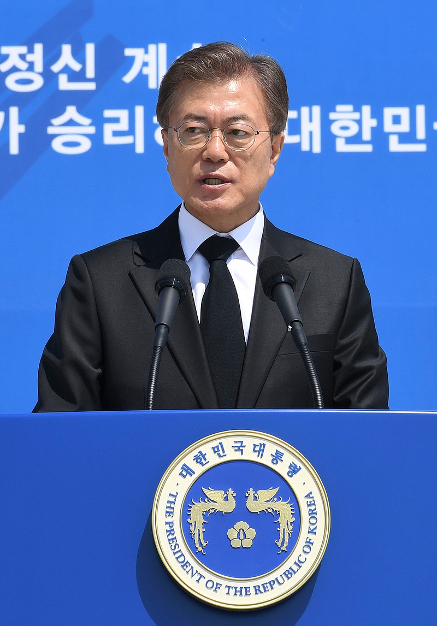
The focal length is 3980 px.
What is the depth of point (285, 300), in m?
5.014
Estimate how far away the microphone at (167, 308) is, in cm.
499.8
